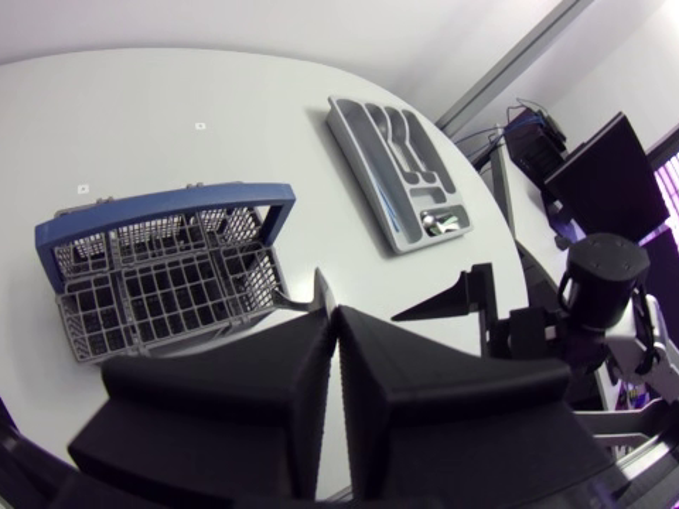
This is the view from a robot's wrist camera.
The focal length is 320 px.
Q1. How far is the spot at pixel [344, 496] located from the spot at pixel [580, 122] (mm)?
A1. roughly 2265 millimeters

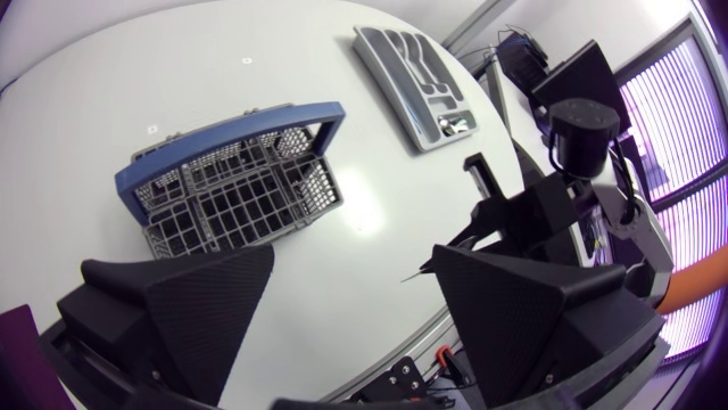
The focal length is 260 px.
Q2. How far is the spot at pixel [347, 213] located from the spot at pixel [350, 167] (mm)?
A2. roughly 87 millimeters

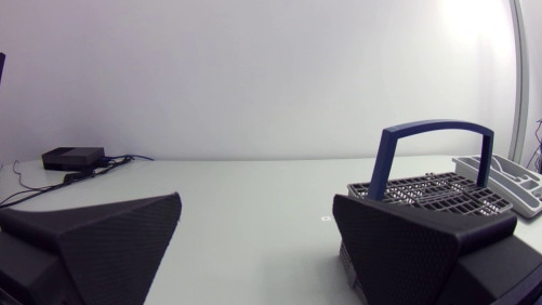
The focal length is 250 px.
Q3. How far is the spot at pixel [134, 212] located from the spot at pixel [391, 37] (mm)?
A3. roughly 929 millimeters

